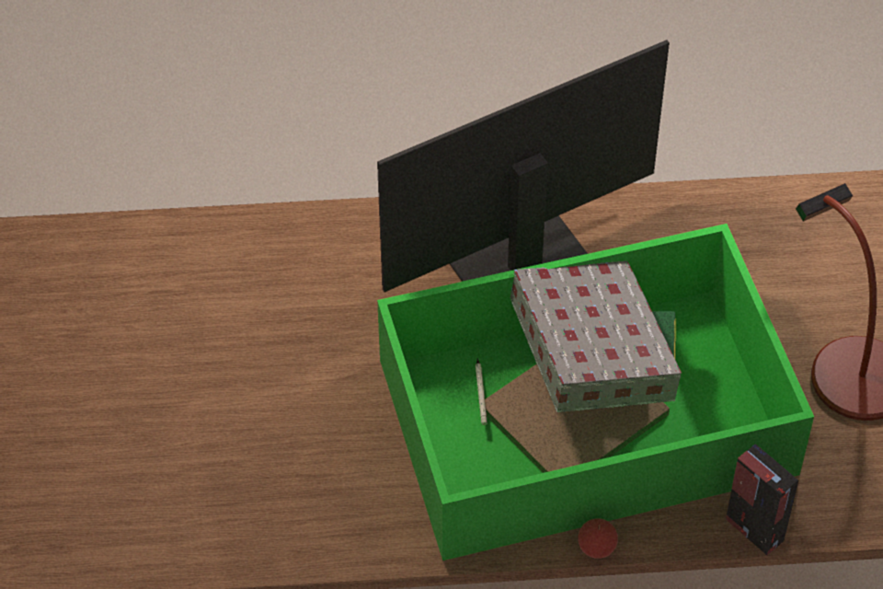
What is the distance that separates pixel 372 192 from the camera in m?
4.679

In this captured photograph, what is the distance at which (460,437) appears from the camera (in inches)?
139.50

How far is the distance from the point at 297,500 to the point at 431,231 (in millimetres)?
491

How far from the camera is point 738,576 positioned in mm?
4108

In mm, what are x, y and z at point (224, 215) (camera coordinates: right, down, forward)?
(-384, -139, 3830)

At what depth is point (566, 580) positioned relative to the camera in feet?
13.464

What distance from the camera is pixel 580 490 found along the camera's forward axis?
10.992ft

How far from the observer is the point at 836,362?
3.614 meters

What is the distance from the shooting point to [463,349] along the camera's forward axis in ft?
11.976

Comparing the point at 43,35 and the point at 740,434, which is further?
the point at 43,35

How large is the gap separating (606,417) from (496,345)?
0.787 feet

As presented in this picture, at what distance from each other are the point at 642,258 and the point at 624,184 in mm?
206

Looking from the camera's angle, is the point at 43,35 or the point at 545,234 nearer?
the point at 545,234

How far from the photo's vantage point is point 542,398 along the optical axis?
356.4 centimetres

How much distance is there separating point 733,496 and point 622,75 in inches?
27.64

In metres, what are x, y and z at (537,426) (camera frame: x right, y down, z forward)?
(0.157, 0.215, 3.531)

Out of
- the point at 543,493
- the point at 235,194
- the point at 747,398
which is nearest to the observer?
the point at 543,493
